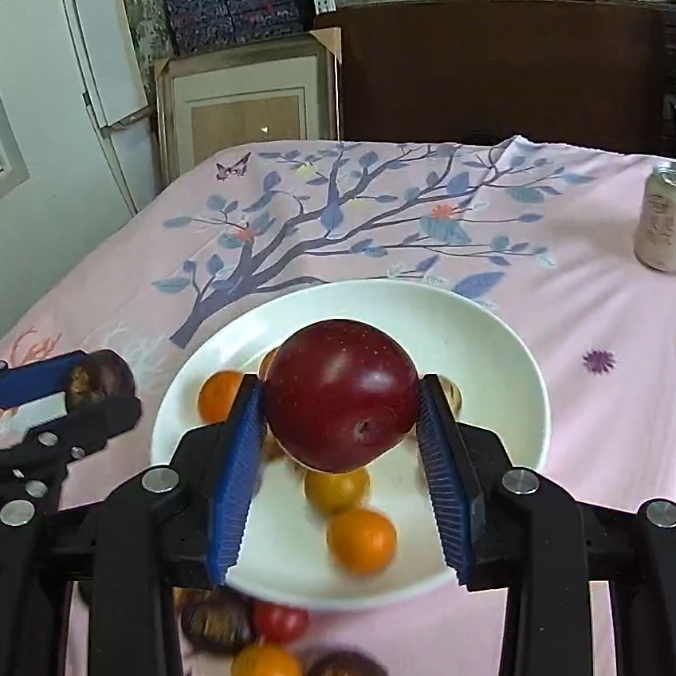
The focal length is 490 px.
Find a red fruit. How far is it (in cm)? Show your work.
Position in the image: (341, 384)
Edges: (283, 449), (393, 339)
Size in the image = √((393 - 283)² + (449 - 339)²) = 156 px
True size ≈ 3.8 cm
Distance from the camera = focal length · true size / size in the image = 490 · 3.8 / 156 = 11.9 cm
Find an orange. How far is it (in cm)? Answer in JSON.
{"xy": [359, 536], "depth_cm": 22.2}
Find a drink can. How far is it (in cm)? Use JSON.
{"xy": [674, 208], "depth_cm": 35.3}
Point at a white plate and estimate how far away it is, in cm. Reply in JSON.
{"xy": [452, 338], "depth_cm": 35.4}
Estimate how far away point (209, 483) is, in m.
0.077
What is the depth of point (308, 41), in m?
1.211
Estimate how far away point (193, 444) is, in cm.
9.0
